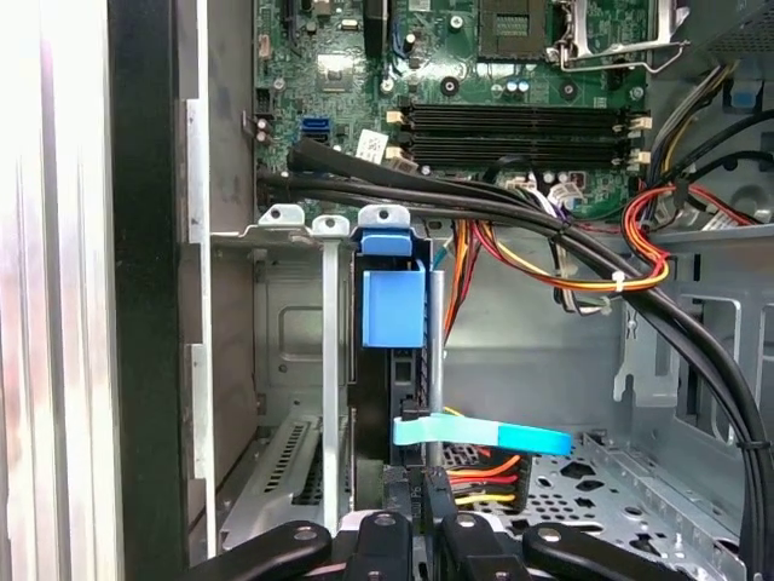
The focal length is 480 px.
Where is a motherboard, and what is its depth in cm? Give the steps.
Pixel: (433, 87)
Edge pixels: (254, 108), (645, 108)
Size in pixels = 645 - 254 = 391 px
Physical size ≈ 24.3 cm
Distance = focal length * physical size / size in pixels = 480 * 24.3 / 391 = 29.8 cm
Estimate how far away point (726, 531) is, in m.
0.22
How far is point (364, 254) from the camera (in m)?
0.16
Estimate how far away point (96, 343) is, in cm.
32.0
